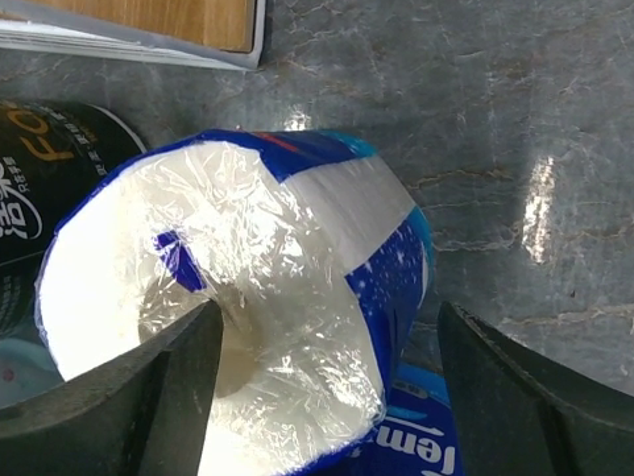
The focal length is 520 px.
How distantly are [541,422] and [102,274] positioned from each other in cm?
11.8

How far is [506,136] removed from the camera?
0.693 feet

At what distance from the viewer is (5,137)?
0.190 m

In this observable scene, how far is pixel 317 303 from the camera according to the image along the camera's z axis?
13.1cm

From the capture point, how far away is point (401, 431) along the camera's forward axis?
18.8cm

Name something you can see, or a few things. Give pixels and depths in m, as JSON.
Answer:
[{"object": "upright blue-wrapped roll", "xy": [286, 241], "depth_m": 0.129}, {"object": "table", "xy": [576, 123], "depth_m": 0.202}]

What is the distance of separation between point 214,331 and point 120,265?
0.103ft

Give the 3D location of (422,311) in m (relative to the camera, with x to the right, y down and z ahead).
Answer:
(0.049, 0.034, 0.238)

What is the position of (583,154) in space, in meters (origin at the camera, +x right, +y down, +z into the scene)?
(0.108, -0.034, 0.204)

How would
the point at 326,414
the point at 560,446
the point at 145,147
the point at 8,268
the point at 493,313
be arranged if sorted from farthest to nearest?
the point at 145,147, the point at 493,313, the point at 8,268, the point at 326,414, the point at 560,446

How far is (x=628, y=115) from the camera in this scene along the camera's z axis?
0.645 ft

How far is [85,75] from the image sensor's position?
263mm

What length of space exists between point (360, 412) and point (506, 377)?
0.180ft

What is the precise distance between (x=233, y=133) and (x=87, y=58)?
16.5 cm

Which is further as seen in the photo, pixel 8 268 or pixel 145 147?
pixel 145 147

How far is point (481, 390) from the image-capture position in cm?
10.5

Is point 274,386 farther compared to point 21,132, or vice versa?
point 21,132

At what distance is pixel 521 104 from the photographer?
20.7 cm
